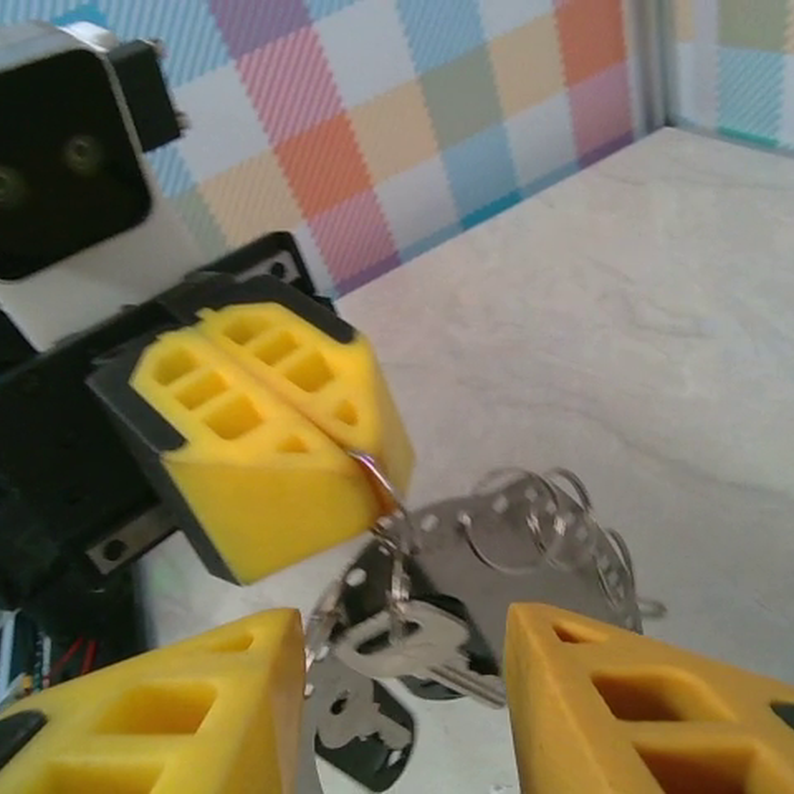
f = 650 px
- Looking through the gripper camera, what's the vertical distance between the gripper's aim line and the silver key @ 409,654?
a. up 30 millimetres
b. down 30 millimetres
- b
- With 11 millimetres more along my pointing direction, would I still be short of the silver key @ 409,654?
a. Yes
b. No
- a
